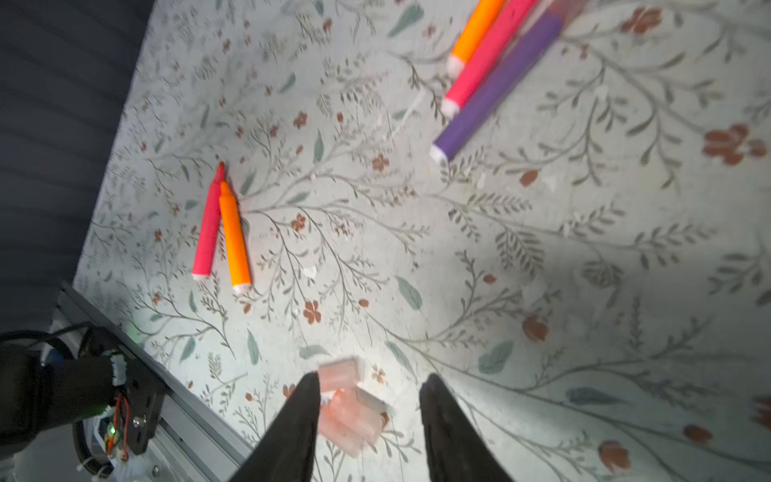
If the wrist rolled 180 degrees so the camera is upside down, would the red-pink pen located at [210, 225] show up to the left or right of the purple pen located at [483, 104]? right
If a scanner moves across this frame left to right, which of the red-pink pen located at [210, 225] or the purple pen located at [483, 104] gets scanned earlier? the red-pink pen
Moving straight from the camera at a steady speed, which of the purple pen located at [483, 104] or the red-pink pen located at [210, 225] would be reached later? the red-pink pen
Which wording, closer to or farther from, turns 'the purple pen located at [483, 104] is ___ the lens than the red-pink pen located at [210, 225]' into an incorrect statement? farther from
